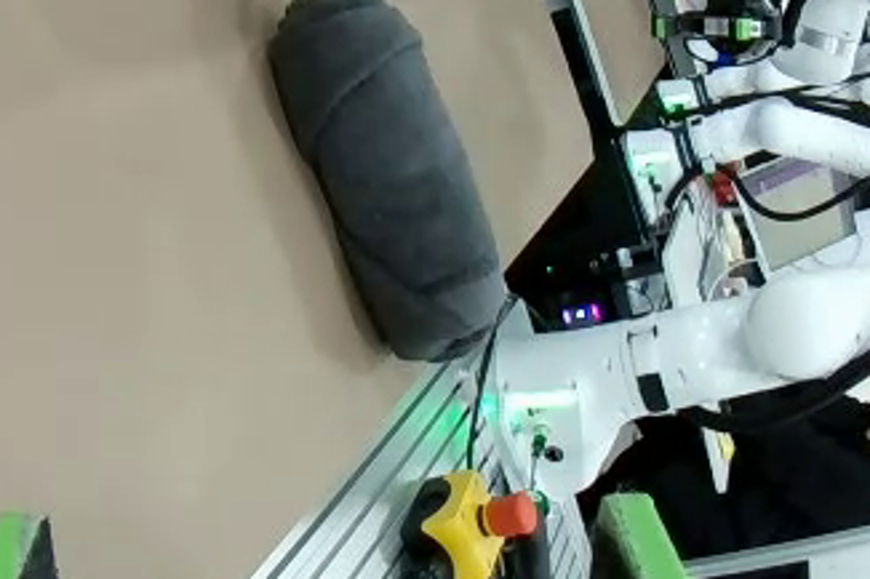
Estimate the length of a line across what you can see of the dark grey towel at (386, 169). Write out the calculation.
Actual size ≈ 7.6 cm
Edges: (324, 194), (458, 141)
Size in the image = √((458 - 324)² + (194 - 141)²) = 144 px
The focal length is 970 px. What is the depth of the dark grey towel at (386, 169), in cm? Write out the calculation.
Depth = focal length × actual size / size in the image = 970 × 7.6 / 144 = 51.2 cm
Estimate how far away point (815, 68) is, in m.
1.103
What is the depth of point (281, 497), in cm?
42.3
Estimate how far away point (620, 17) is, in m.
2.224
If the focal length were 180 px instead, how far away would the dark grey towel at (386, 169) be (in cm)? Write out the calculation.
Depth = focal length × actual size / size in the image = 180 × 7.6 / 144 = 9.5 cm
